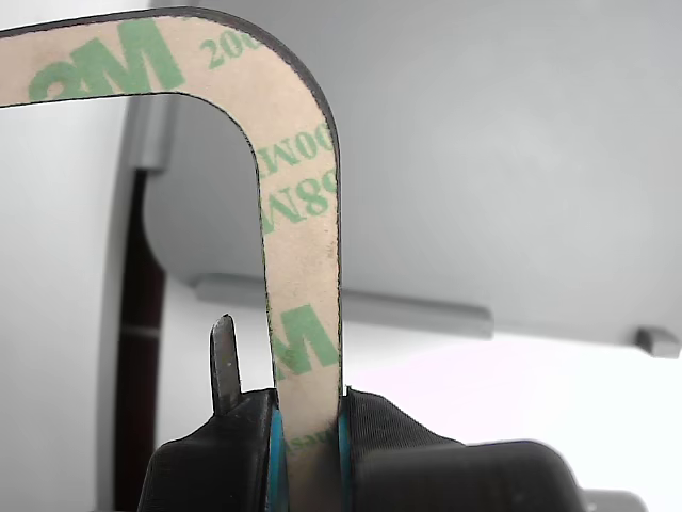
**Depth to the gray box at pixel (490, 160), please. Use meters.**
Depth: 0.274 meters.

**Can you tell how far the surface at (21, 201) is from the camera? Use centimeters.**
I'd say 32.0 centimeters.

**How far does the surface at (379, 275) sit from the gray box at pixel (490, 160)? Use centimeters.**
Around 6.1 centimeters.

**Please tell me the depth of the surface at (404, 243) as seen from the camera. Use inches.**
Estimated at 10.9 inches.

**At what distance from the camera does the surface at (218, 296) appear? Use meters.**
Around 0.259 meters.

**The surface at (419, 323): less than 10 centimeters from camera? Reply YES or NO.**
NO

